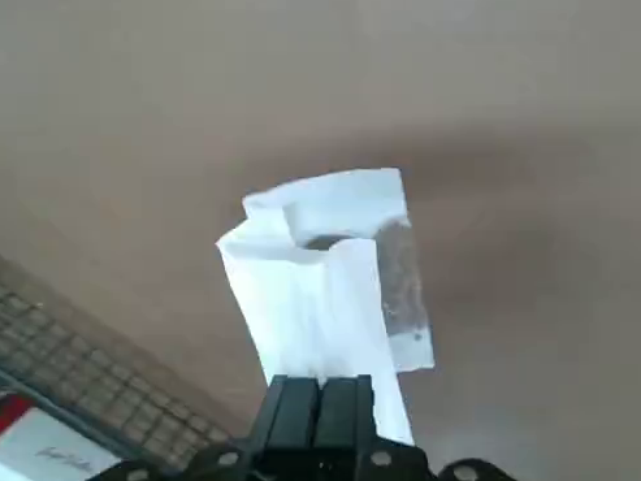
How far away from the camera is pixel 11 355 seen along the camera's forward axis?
31.1cm

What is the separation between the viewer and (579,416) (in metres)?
0.262

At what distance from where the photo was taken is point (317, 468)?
11.1cm

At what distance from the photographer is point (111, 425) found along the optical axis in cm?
31.9

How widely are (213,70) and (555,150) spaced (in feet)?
0.520

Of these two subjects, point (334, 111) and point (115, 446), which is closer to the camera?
point (334, 111)

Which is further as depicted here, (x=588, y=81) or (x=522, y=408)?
(x=522, y=408)

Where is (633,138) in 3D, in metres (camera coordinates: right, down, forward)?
(0.137, -0.045, 0.210)

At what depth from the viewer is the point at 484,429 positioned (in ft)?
0.902

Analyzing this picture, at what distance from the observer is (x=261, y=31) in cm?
22.3

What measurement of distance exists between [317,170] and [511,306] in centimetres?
11.8

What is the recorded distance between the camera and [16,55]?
248 millimetres

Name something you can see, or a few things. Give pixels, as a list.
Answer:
- tissue (325, 276)

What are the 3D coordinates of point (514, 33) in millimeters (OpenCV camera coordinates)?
(81, -87, 205)

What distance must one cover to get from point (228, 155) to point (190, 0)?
0.069 m

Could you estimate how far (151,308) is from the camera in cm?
28.5

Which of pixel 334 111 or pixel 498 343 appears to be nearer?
pixel 334 111

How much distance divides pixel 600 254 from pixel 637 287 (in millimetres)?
26
